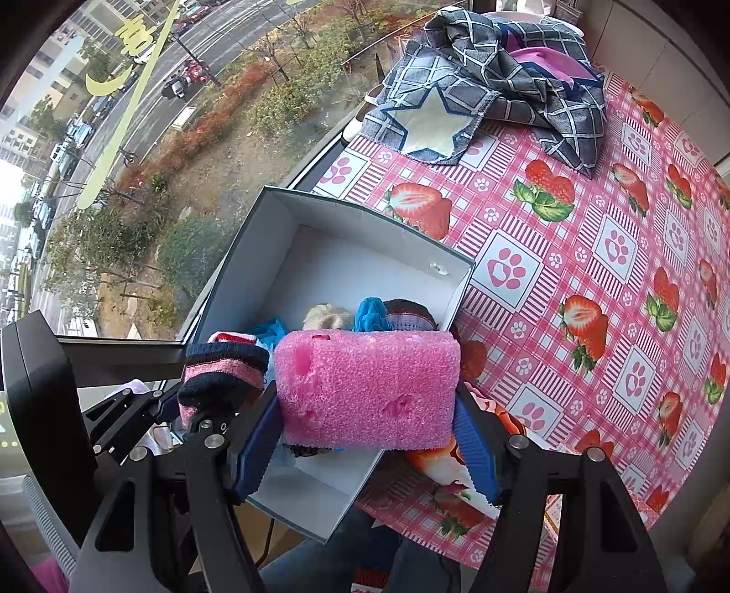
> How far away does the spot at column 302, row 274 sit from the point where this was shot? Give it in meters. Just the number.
0.320
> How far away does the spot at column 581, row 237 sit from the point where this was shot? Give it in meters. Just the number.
0.264
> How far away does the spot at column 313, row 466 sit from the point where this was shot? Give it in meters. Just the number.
0.297
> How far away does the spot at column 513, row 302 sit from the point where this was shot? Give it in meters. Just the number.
0.278
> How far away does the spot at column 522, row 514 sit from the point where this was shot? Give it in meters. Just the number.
0.043
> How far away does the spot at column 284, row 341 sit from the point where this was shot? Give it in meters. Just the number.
0.106
